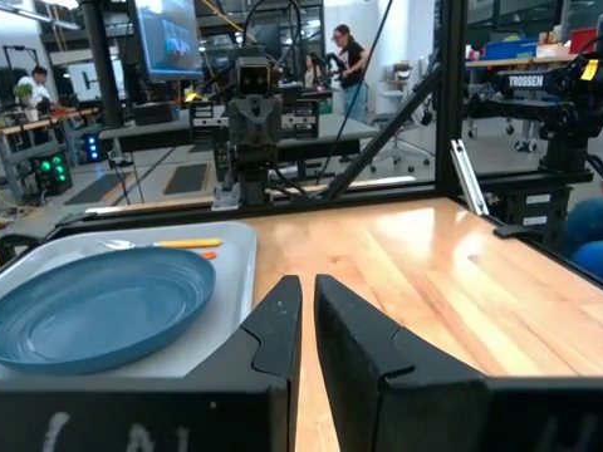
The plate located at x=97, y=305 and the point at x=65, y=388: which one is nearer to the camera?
The point at x=65, y=388.
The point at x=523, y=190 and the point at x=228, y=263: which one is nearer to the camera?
The point at x=228, y=263.
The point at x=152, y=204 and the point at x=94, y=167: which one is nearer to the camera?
The point at x=152, y=204.
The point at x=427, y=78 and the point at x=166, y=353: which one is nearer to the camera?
The point at x=166, y=353.
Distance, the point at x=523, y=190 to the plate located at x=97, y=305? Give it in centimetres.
74.9 centimeters.
